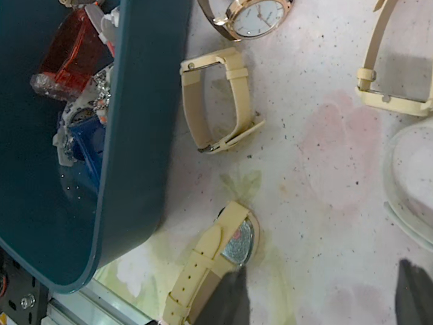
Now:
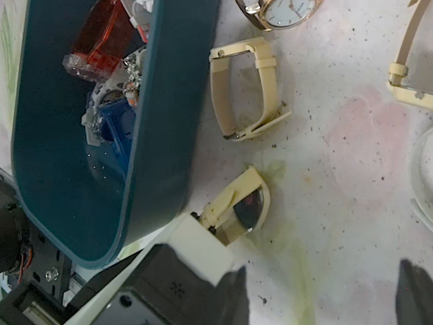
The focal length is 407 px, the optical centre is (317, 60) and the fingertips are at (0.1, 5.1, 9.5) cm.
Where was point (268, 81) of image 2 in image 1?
[240, 92]
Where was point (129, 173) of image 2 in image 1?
[101, 192]
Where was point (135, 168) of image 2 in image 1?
[107, 187]
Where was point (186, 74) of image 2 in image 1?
[156, 89]
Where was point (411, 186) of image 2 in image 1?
[384, 190]
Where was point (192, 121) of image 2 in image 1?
[165, 136]
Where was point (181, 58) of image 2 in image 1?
[151, 73]
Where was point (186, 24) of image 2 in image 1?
[154, 38]
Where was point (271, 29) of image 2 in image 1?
[241, 40]
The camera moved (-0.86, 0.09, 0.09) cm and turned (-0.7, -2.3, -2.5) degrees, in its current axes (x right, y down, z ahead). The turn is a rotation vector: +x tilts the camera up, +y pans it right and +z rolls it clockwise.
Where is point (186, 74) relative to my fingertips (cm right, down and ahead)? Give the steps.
Match in image 1: (156, 89)
Lens distortion: small
Corrected for the turn = (156, 89) rotated by (0.7, 2.3, 2.5) degrees = (174, 77)
Parallax in x = 174 - 186 = -12 px
Pixels from centre = 174 - 317 = -143 px
Depth = (focal length * move right - pixels from centre * move ahead) / parallax = (407 * (-0.86) - (-143) * 0.09) / (-12) = (-350.02 - (-12.87)) / (-12) = -337.15 / (-12) = 28.1 cm
Right of the camera = (x - centre x) * depth / focal length = (186 - 317) * 28.1 / 407 = -9.0 cm
Down from the camera = (y - centre y) * depth / focal length = (74 - 60) * 28.1 / 407 = 1.0 cm
Offset = (right, down, depth) - fingertips = (-9.0, 1.0, 28.1) - (0.1, 5.1, 9.5) = (-9.1, -4.1, 18.6) cm
Between the fingers? no
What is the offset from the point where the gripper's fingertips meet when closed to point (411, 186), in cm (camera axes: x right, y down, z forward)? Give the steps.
Match in image 1: (384, 190)
Lens distortion: small
Corrected for the turn = (384, 190) rotated by (0.7, 2.3, 2.5) degrees = (395, 189)
Parallax in x = 395 - 411 = -16 px
Pixels from centre = 395 - 317 = 78 px
Depth = (focal length * move right - pixels from centre * move ahead) / parallax = (407 * (-0.86) - 78 * 0.09) / (-16) = (-350.02 - 7.02) / (-16) = -357.04 / (-16) = 22.3 cm
Right of the camera ~ 5.2 cm
Down from the camera ~ 6.4 cm
Offset = (right, down, depth) - fingertips = (5.2, 6.4, 22.3) - (0.1, 5.1, 9.5) = (5.1, 1.3, 12.8) cm
Between the fingers? no
